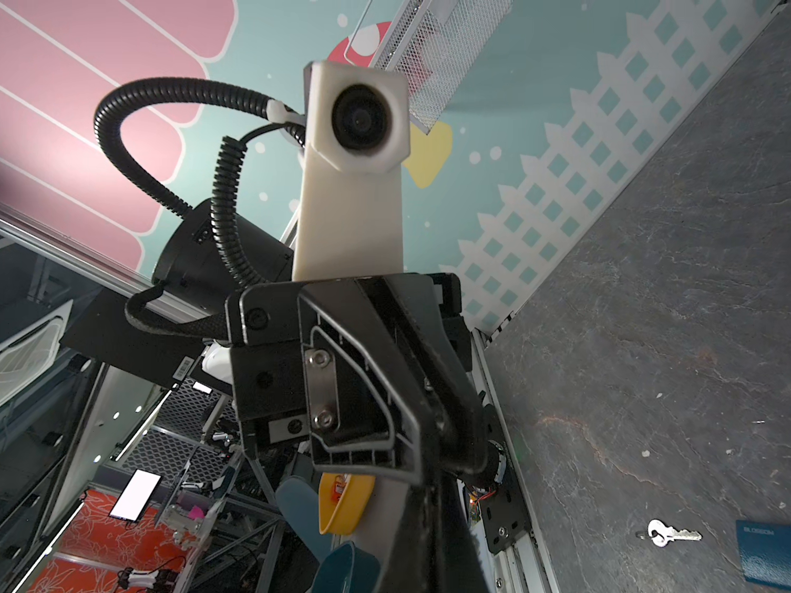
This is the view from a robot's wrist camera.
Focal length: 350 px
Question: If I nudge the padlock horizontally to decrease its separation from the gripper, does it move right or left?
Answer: Left

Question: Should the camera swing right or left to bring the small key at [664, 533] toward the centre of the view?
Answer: Right

